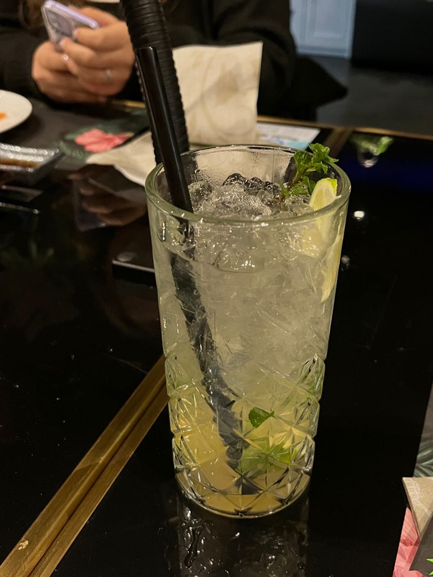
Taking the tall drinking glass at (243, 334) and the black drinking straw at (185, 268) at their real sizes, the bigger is the black drinking straw.
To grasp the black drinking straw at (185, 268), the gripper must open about 9 mm.
